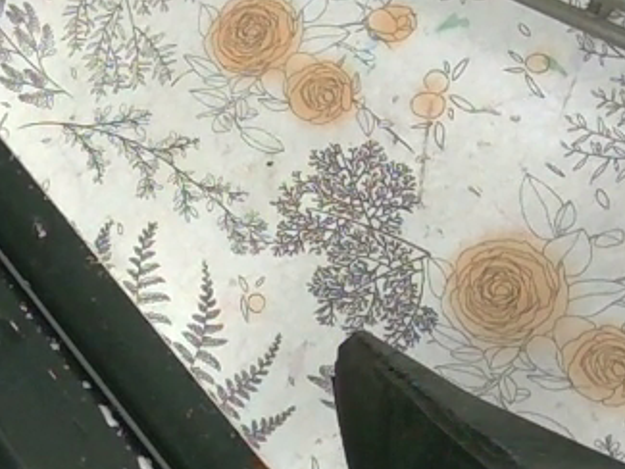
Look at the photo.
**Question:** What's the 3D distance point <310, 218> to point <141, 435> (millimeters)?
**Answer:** 112 mm

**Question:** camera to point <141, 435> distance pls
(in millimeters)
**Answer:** 335 mm

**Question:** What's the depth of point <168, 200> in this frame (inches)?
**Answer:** 13.7 in

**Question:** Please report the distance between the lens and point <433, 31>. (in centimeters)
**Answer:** 34.7 cm

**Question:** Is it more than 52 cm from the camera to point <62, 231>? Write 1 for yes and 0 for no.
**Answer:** 0

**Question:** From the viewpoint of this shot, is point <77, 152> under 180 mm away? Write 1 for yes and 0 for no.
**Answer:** 0

